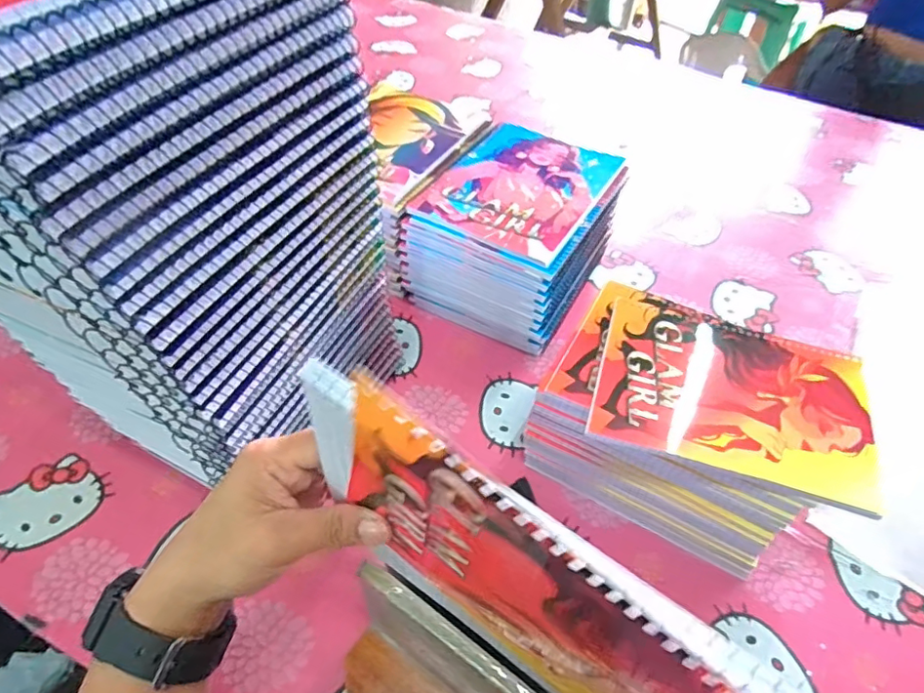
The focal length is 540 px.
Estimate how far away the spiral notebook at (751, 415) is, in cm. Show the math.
Edges: (598, 371), (878, 455)
Physical size ≈ 22.1 cm
Apparent size = sqrt((878 - 598)^2 + (455 - 371)^2) = 292 px
Distance = focal length * physical size / apparent size = 540 * 22.1 / 292 = 40.9 cm
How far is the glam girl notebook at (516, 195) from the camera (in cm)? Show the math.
Edges: (408, 210), (624, 160)
Physical size ≈ 22.3 cm
Apparent size = sqrt((624 - 408)^2 + (210 - 160)^2) = 222 px
Distance = focal length * physical size / apparent size = 540 * 22.3 / 222 = 54.2 cm
